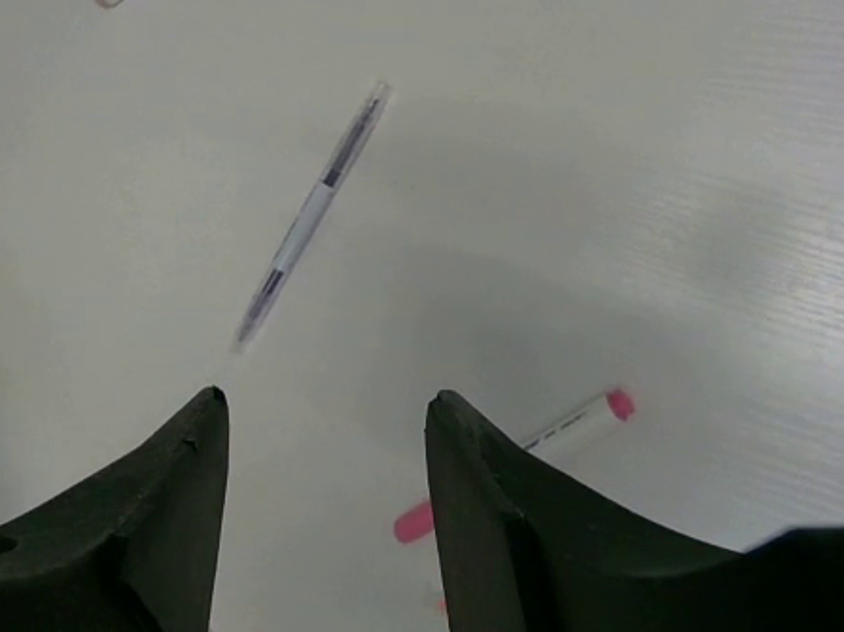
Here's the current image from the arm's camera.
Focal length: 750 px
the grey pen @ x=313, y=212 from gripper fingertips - 22 centimetres
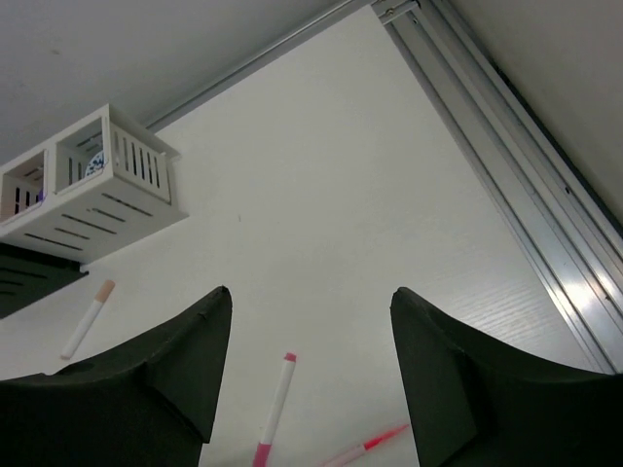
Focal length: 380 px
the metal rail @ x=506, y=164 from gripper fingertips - 33 centimetres
